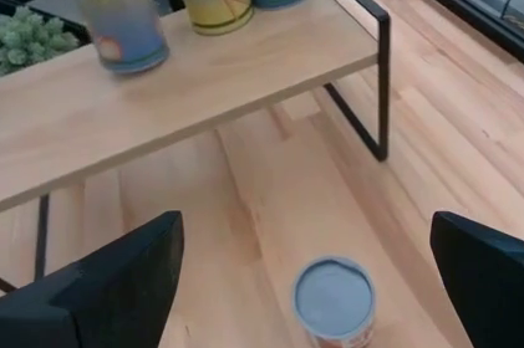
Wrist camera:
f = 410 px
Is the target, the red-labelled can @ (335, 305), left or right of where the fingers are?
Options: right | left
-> right
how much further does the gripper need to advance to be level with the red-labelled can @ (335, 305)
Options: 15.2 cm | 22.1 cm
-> 15.2 cm
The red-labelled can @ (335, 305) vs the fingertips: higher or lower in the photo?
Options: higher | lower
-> lower
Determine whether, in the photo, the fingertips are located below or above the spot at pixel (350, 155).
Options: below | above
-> below
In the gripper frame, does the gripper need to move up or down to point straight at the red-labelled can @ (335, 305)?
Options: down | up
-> down
